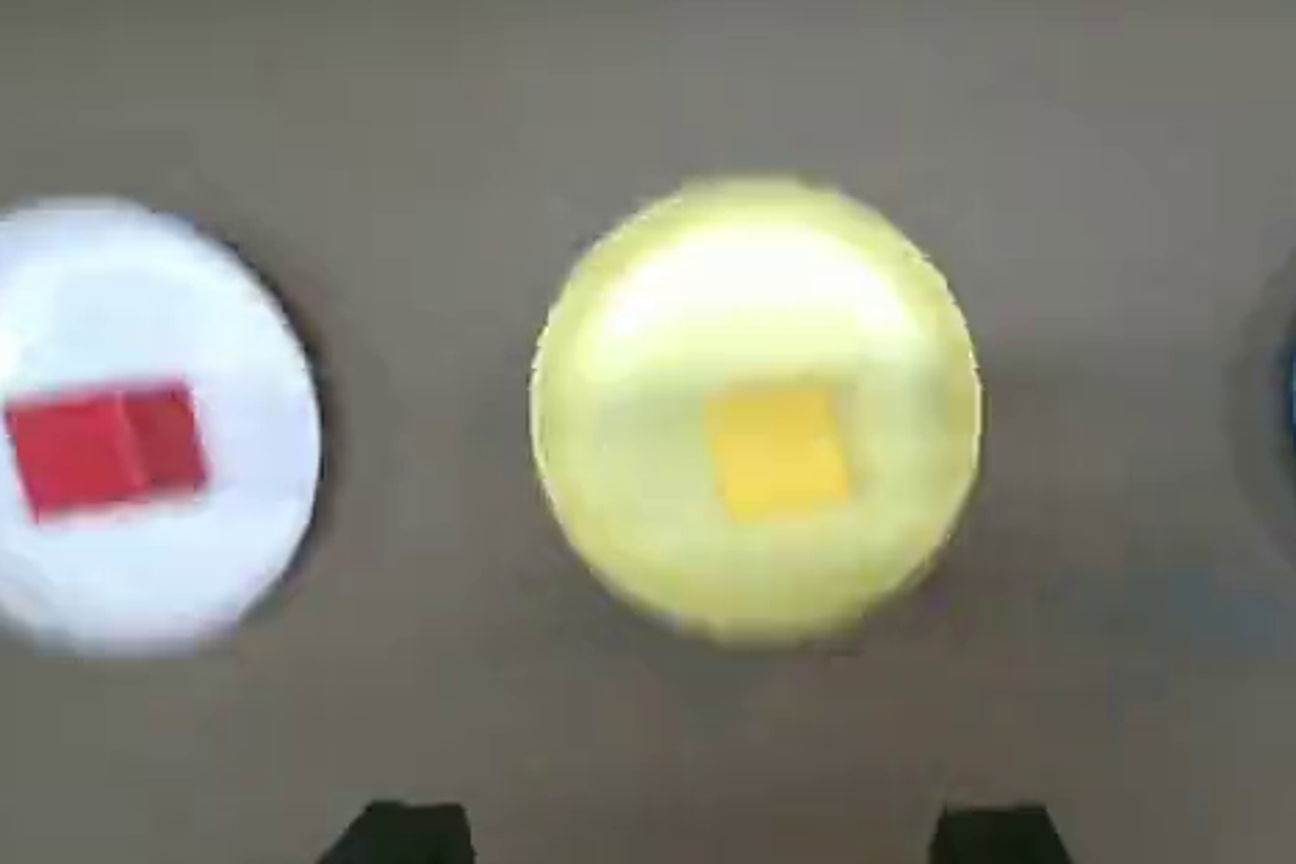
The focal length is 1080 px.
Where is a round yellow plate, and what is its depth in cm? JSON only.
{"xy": [754, 383], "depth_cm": 43.9}
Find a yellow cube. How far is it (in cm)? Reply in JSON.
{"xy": [774, 436], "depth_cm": 42.3}
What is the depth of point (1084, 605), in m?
0.463
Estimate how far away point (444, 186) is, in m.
0.439
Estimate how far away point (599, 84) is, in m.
0.433
